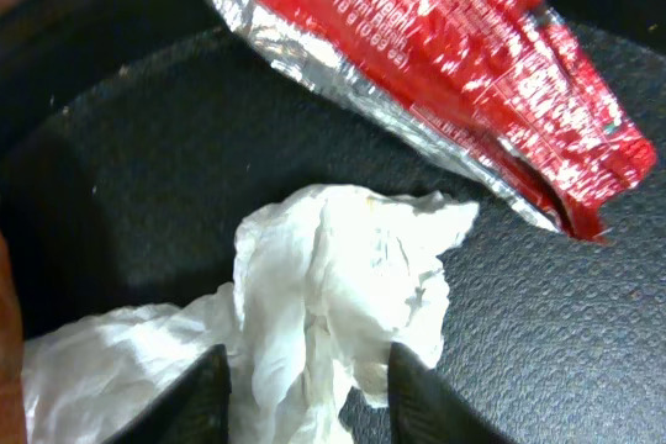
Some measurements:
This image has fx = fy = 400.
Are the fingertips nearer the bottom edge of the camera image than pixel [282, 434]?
no
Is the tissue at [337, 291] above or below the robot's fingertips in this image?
above
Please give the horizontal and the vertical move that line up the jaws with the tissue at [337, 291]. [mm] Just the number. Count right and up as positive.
(7, 16)
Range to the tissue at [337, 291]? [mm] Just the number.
95
